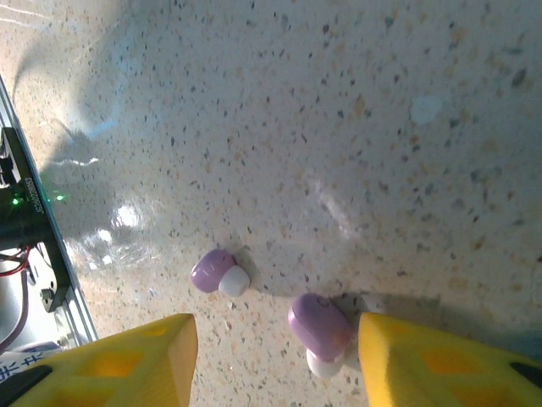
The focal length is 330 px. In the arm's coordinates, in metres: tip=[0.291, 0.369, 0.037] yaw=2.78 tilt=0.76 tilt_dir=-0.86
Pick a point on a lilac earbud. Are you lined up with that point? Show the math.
Lilac earbud: at (317, 321)
Where the gripper would land if it went straight down: (311, 309)
Offset right in the picture ≈ 0.002 m
Offset up in the picture ≈ -0.003 m
Picture right, in the arm's axes = (cos(yaw), sin(yaw)) = (cos(2.78), sin(2.78)) = (-0.935, 0.354)
Picture up, in the arm's axes = (-sin(yaw), cos(yaw)) = (-0.354, -0.935)
Move = offset right * picture right + offset up * picture up = 0.002 * (-0.935, 0.354) + (-0.003) * (-0.354, -0.935) = (-0.001, 0.004) m
Goal = tip + move = (0.291, 0.369) + (-0.001, 0.004) = (0.290, 0.373) m
Distance to move = sqrt((-0.001)^2 + 0.004^2) = 0.004 m
Lined up (within 0.02 m)? 0.004 < 0.02, so yes
